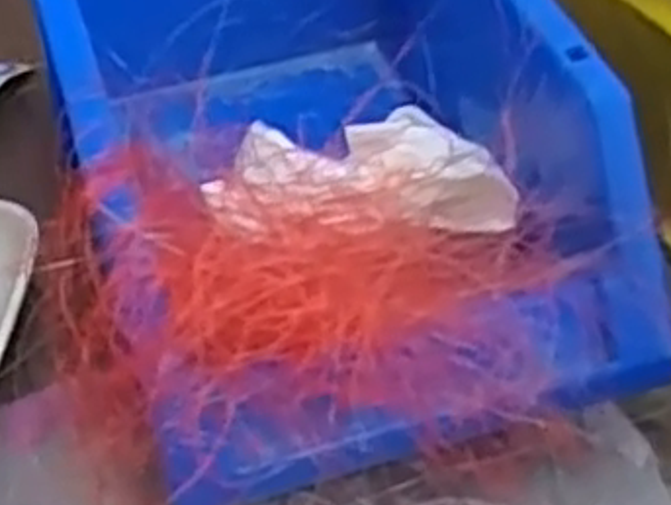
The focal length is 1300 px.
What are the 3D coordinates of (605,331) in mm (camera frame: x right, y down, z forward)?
(60, 18, 299)

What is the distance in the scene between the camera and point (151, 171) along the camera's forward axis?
0.282 m

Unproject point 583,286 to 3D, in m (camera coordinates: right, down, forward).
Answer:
(0.055, 0.008, 0.298)

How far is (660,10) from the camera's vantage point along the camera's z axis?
33.3 cm

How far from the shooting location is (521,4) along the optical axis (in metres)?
0.316

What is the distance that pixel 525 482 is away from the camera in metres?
0.318

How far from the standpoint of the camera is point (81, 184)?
275mm

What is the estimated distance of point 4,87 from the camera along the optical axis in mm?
415

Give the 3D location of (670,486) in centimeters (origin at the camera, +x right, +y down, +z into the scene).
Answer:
(7.8, 5.5, 31.7)

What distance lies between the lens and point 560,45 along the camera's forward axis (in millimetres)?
307

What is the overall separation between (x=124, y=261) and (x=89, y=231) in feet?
0.035

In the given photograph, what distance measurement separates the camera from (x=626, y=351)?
300 millimetres

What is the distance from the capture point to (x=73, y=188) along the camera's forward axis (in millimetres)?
276
